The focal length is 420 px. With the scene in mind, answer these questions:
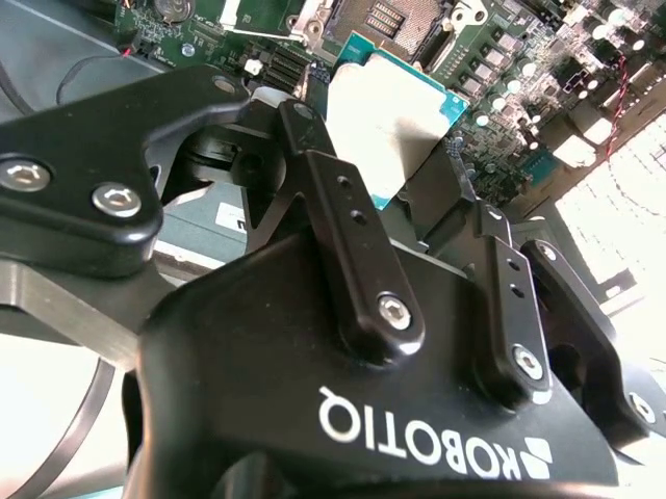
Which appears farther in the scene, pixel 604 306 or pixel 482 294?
pixel 604 306

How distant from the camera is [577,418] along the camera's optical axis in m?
0.073

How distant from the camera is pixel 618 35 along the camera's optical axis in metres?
0.241

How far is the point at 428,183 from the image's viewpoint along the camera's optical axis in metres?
0.136

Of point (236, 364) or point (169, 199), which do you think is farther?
point (169, 199)

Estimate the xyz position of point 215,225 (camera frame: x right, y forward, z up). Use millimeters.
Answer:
(-58, 207, 12)

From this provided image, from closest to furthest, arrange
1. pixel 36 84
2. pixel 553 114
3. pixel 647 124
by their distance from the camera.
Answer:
1. pixel 36 84
2. pixel 647 124
3. pixel 553 114

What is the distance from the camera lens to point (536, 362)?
6.9 cm

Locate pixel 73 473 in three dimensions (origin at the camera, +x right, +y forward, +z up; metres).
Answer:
(-0.164, 0.259, -0.143)

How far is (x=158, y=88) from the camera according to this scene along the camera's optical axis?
8.3 centimetres

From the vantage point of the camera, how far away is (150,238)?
6.1cm

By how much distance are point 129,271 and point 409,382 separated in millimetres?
45

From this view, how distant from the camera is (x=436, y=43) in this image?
250 mm

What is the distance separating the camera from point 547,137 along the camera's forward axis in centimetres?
28.3

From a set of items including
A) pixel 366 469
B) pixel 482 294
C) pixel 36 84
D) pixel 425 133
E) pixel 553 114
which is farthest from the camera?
pixel 553 114

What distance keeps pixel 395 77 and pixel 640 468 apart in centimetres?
11.3

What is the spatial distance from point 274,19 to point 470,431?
25.2 cm

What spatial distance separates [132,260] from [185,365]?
0.79 inches

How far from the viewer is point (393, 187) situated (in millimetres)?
148

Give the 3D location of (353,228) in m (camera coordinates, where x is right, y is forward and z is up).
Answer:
(0.004, 0.072, 0.004)

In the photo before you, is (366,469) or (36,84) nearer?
(366,469)

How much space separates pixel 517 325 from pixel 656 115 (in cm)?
25.4

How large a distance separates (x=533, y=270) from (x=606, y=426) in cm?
4.1
